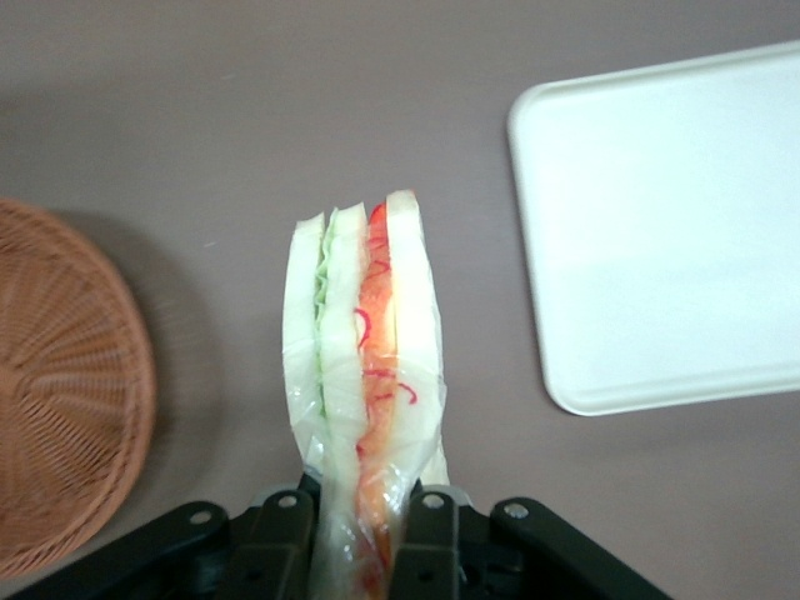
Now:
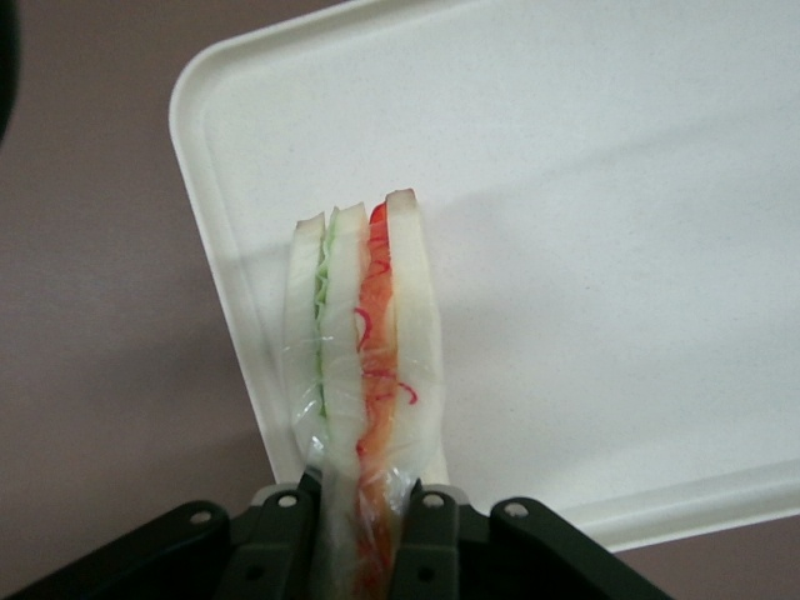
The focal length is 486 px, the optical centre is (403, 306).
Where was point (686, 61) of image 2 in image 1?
out of view
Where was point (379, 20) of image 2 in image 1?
[636, 82]
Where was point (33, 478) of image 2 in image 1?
hidden
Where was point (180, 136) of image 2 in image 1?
[517, 129]
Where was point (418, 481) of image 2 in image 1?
on the gripper
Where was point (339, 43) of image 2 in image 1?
[612, 91]
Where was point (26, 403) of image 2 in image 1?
hidden
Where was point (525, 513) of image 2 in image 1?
on the gripper
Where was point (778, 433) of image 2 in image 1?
out of view
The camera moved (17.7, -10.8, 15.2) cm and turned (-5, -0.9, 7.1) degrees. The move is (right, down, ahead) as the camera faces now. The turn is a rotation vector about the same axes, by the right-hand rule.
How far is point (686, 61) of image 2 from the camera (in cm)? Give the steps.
Match in image 1: out of view, so can't triangulate
Depth ≈ 20.9 cm
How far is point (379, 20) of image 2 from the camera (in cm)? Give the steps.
Match in image 1: (636, 82)
Lens distortion: small
Corrected for the turn = (636, 82) rotated by (5, 0.9, -7.1) degrees = (623, -3)
Parallax in x = 623 − 379 = 244 px
Pixels from centre = 623 − 403 = 220 px
Depth = (focal length × move right − pixels from centre × move ahead) / parallax = (486 × 17.7 − 220 × 15.2) / 244 = (8602.2 − 3344) / 244 = 5258.2 / 244 = 21.6 cm
